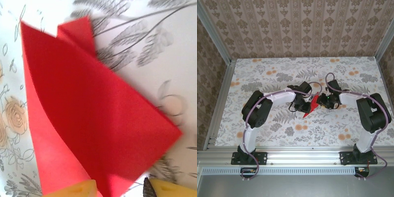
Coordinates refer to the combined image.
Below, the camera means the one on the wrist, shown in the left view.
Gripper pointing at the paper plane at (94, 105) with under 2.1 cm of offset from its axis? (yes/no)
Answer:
no
